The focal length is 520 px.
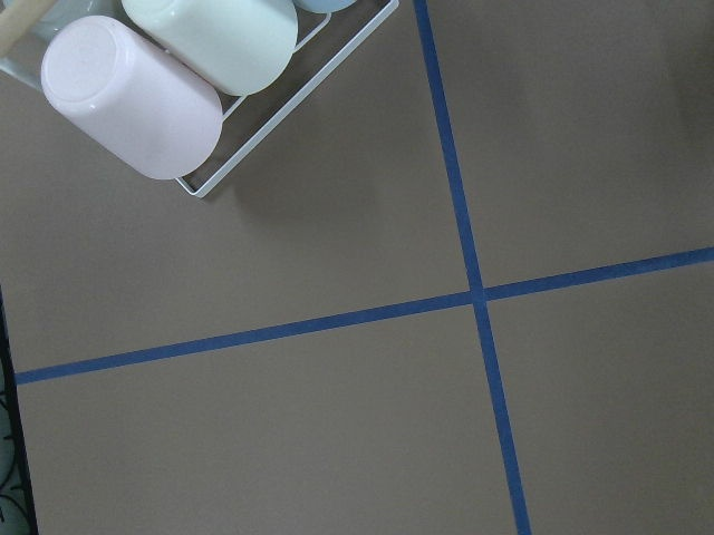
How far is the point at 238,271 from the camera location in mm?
427

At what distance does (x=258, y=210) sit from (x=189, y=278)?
0.082 metres

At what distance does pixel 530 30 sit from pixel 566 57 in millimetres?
34

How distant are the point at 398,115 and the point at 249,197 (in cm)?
13.8

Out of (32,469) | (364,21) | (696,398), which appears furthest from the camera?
(32,469)

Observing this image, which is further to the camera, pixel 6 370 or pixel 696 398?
pixel 6 370

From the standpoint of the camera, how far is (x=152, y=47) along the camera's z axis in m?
0.294

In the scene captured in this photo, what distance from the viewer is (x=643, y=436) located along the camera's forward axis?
38.0 cm

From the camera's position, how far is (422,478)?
402 millimetres

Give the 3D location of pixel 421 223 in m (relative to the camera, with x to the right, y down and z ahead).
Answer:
(0.050, -0.037, 0.407)

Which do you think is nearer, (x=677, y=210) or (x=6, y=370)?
(x=677, y=210)

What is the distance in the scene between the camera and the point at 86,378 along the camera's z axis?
443 millimetres

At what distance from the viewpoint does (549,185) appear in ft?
1.294

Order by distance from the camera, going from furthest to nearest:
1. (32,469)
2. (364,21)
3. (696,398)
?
(32,469) > (364,21) > (696,398)

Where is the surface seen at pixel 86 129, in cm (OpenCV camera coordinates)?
(-15.4, -8.0, 29.5)

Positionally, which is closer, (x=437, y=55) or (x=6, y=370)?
(x=437, y=55)

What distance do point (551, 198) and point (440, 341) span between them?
13.8 cm

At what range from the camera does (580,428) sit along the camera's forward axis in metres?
0.387

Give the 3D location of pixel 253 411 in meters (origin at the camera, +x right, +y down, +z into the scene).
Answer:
(-0.084, 0.115, 0.422)

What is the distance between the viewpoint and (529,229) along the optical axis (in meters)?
0.396

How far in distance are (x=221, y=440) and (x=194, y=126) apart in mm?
251

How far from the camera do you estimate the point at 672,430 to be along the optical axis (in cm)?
37.8

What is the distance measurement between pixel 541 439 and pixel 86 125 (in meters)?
0.371
